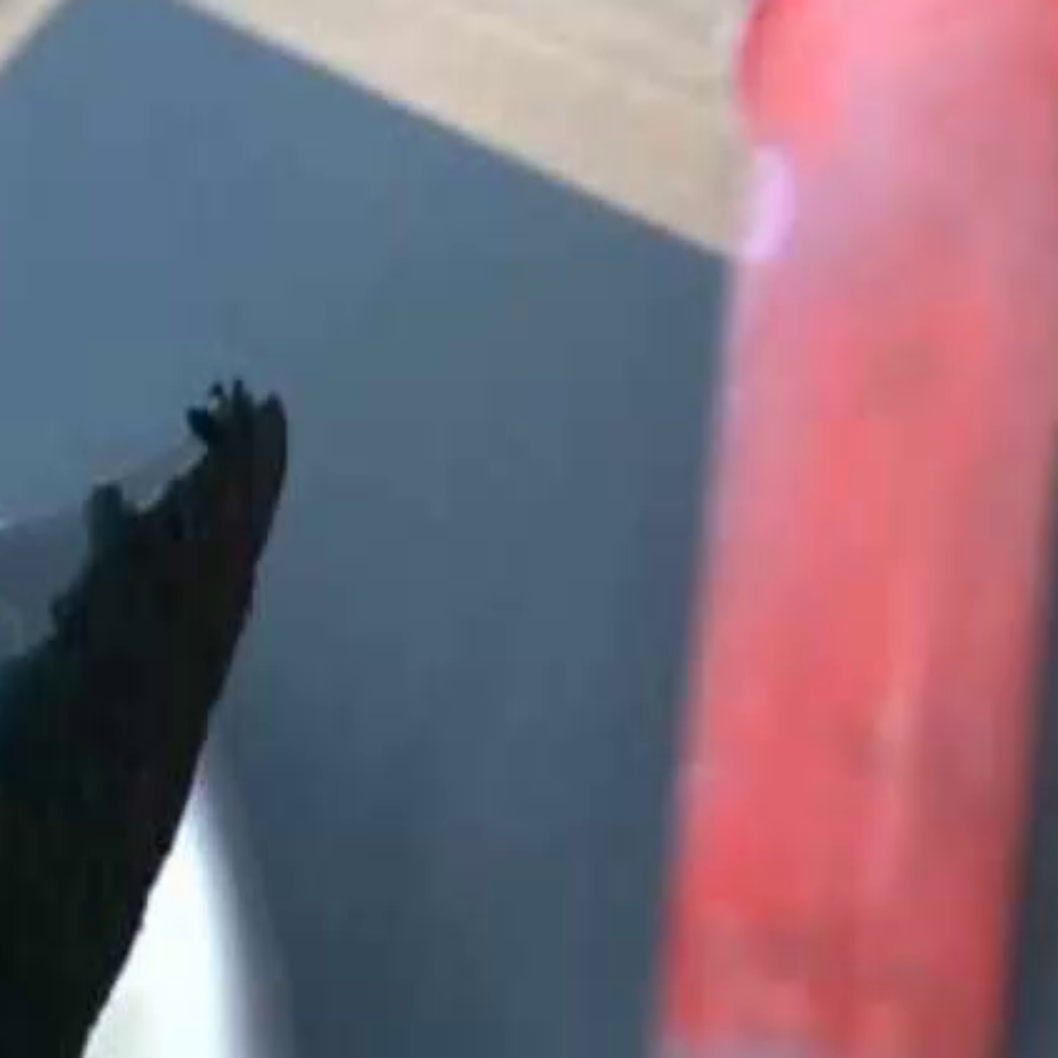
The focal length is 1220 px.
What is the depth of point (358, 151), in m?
0.350
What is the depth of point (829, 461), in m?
0.219
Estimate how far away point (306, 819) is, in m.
0.263
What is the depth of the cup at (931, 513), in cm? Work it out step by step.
Real size ≈ 6.6 cm
Edge pixels: (710, 485), (1057, 530)
Apparent size = √((1057 - 710)² + (530 - 485)²) = 350 px
Depth = focal length × real size / apparent size = 1220 × 6.6 / 350 = 23.0 cm
